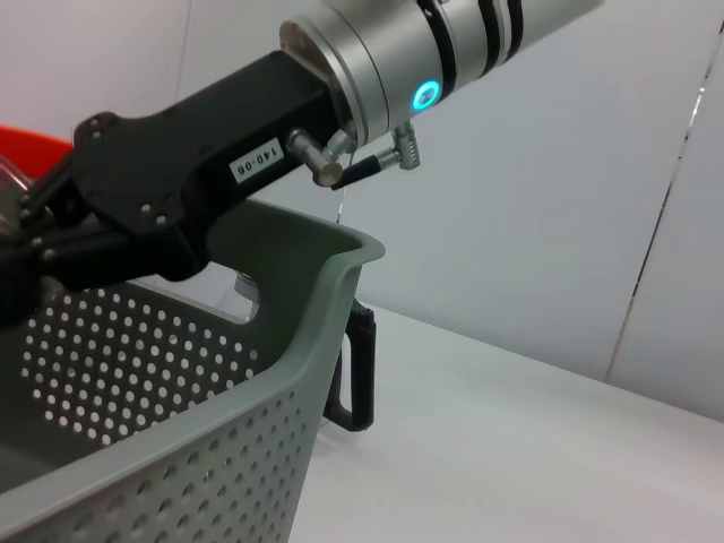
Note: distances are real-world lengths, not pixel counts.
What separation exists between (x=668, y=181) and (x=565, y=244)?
0.134 metres

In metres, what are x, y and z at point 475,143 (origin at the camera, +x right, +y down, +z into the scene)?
(0.151, -0.168, 0.870)

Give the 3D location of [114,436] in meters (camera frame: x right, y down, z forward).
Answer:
(-0.132, 0.088, 0.381)

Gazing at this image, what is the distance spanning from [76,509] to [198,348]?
0.691 ft

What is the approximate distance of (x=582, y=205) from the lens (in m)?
0.840

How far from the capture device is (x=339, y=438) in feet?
1.741

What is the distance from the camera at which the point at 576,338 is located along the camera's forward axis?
0.866m

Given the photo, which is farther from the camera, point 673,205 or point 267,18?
point 673,205

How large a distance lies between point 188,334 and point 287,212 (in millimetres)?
88

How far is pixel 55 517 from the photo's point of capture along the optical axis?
0.142m

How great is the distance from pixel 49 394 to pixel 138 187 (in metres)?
0.202

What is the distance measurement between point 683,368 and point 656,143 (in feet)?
0.881

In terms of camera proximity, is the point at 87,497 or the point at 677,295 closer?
the point at 87,497

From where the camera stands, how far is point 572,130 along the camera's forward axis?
32.69 inches

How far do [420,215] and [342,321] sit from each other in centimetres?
65.1

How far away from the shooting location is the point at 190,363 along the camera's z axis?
36.0cm

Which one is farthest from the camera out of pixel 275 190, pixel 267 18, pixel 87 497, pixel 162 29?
pixel 275 190

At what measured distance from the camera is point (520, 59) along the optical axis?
83.8 centimetres

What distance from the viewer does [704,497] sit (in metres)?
0.582

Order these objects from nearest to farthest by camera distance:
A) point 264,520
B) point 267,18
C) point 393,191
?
1. point 264,520
2. point 267,18
3. point 393,191

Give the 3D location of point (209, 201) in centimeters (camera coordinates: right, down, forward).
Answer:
(-5.4, -2.8, 25.7)

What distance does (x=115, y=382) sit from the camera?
1.242 feet
